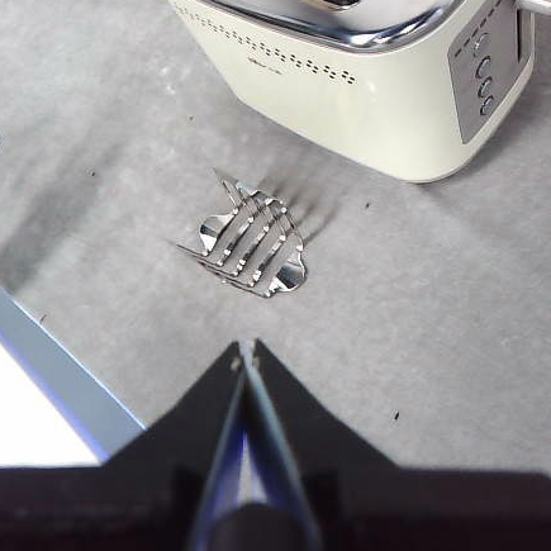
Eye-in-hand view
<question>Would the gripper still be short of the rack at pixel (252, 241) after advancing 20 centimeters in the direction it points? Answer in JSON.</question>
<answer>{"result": true}</answer>
